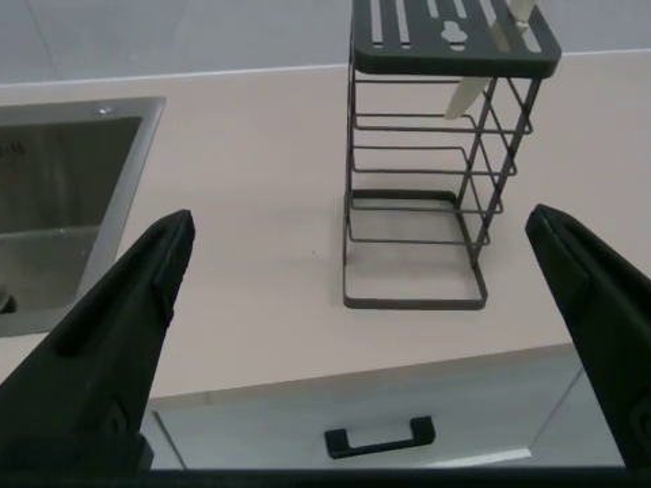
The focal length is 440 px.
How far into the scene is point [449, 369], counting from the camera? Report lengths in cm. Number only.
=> 33.5
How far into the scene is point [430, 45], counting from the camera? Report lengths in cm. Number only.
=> 25.3
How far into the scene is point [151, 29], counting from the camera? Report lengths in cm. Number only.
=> 70.7
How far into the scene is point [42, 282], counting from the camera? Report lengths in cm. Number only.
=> 63.3
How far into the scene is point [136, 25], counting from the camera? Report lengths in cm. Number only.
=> 69.9
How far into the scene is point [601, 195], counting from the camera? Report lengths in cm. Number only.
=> 49.0
